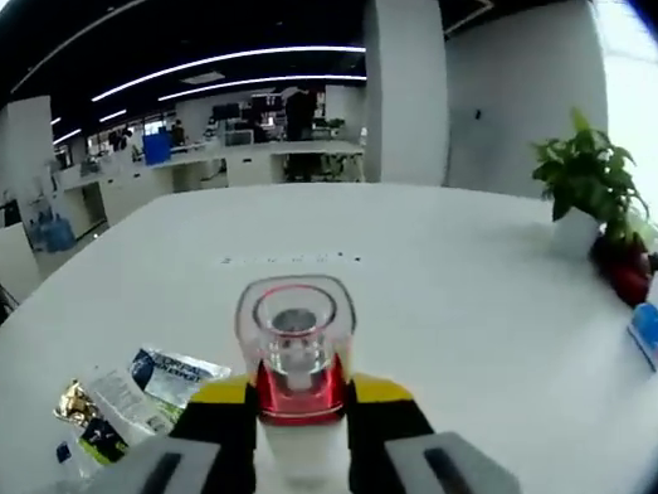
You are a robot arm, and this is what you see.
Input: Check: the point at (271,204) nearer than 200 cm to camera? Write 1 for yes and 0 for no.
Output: 1
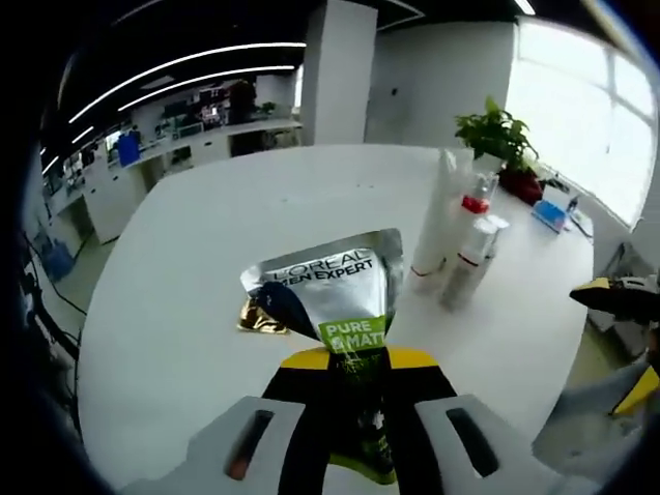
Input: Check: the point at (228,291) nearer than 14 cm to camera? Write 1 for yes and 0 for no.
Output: 0
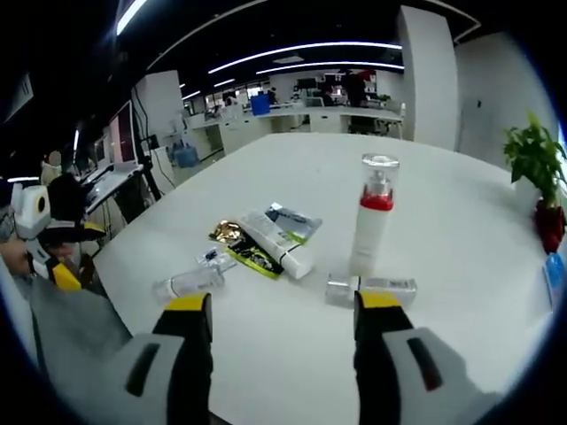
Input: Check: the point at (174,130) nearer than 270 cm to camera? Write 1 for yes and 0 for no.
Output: 0
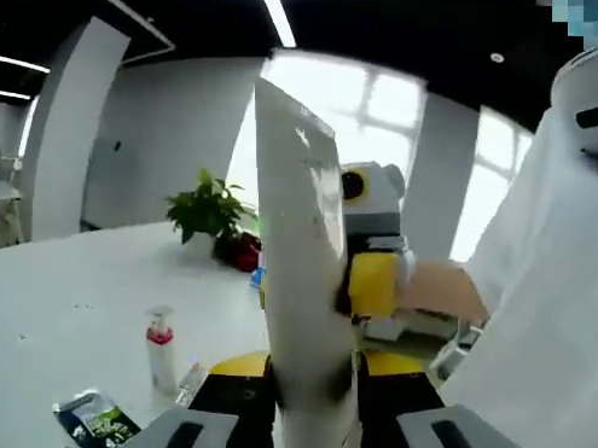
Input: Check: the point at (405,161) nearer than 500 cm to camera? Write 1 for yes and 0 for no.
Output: 1
